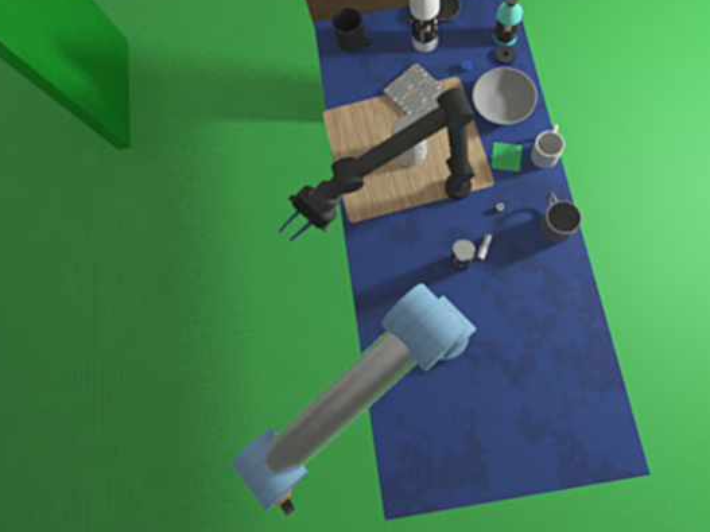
Give me the depth of the mug at <348, 23>.
(1) 2.8ft
(2) 20.4ft
(3) 5.4ft
(4) 10.5ft
3
Tell me the distance from the viewpoint to the surface at <641, 478>.
(1) 30.1ft
(2) 6.6ft
(3) 3.1ft
(4) 14.1ft
2
the depth at the can at <462, 255>?
(1) 4.4ft
(2) 0.8ft
(3) 1.4ft
(4) 2.5ft
1
Please tell me the depth of the surface at <419, 100> as seen from the camera.
(1) 5.2ft
(2) 3.6ft
1
